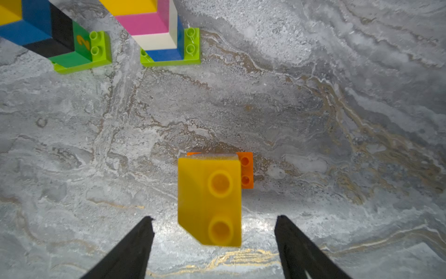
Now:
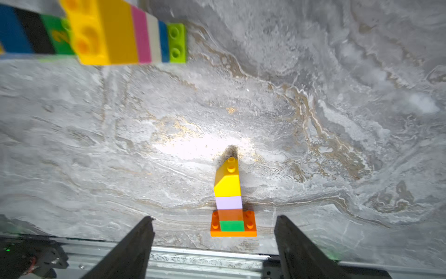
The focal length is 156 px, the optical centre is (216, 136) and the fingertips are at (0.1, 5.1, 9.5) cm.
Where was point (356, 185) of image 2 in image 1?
[443, 202]
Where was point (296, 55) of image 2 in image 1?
[308, 47]
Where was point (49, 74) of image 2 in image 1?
[58, 86]
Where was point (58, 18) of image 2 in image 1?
[85, 30]
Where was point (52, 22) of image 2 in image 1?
[80, 30]
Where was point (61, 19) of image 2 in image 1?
[87, 31]
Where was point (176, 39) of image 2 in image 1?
[192, 38]
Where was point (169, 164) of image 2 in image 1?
[170, 189]
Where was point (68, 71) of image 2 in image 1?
[78, 82]
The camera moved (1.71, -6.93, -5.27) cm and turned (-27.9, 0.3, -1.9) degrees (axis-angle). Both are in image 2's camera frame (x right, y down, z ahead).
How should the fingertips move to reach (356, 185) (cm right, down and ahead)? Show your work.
Match in image 1: (443, 202)
Lens distortion: small
Corrected for the turn = (443, 202) rotated by (27.9, -0.3, 1.9) degrees = (421, 129)
Disparity in x = 421 - 356 = 65 px
Pixels from centre = 421 - 216 = 205 px
Depth = (focal length * move right - pixels from centre * move ahead) / disparity = (156 * 1.71 - 205 * (-5.27)) / 65 = (266.76 - (-1080.35)) / 65 = 1347.11 / 65 = 20.7 cm
Right of the camera ~ 18.7 cm
Down from the camera ~ 6.1 cm
Offset = (right, down, depth) - fingertips = (18.7, 6.1, 20.7) - (0.1, 5.1, 9.5) = (18.6, 1.0, 11.2) cm
Between the fingers? no
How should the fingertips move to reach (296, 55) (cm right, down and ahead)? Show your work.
Match in image 1: (308, 47)
Lens distortion: small
Corrected for the turn = (308, 47) rotated by (27.9, -0.3, 1.9) degrees = (369, -102)
Disparity in y = -102 - 55 = -157 px
Pixels from centre = -102 - 136 = -238 px
Depth = (focal length * move down - pixels from centre * move ahead) / disparity = (156 * (-6.93) - (-238) * (-5.27)) / (-157) = (-1081.08 - 1254.26) / (-157) = -2335.34 / (-157) = 14.9 cm
Right of the camera ~ 7.7 cm
Down from the camera ~ -7.2 cm
Offset = (right, down, depth) - fingertips = (7.7, -7.2, 14.9) - (0.1, 5.1, 9.5) = (7.6, -12.3, 5.4) cm
Between the fingers? no
